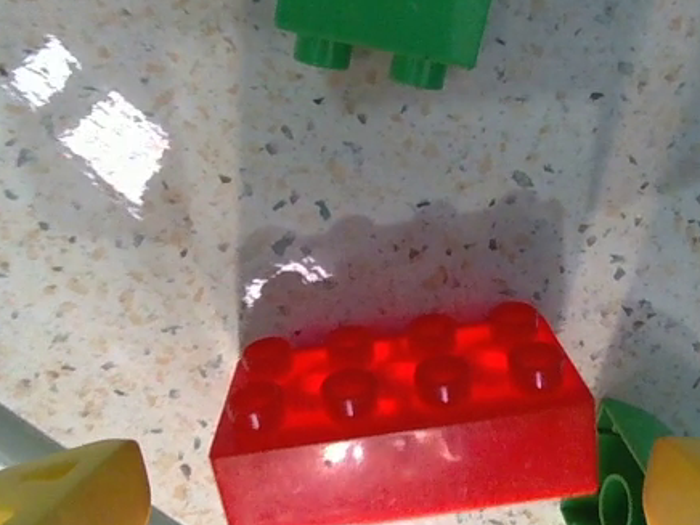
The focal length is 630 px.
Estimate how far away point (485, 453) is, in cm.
10.6
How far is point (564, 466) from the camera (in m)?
0.11
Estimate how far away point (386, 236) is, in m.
0.12
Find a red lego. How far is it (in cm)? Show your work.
Position in the image: (363, 427)
Endpoints: (212, 444), (587, 393)
Size in the image = sqrt((587 - 212)^2 + (444 - 393)^2) = 378 px
Real size ≈ 6.5 cm
Distance from the camera = focal length * real size / size in the image = 630 * 6.5 / 378 = 10.8 cm
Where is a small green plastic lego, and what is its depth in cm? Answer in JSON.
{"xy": [606, 524], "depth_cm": 12.9}
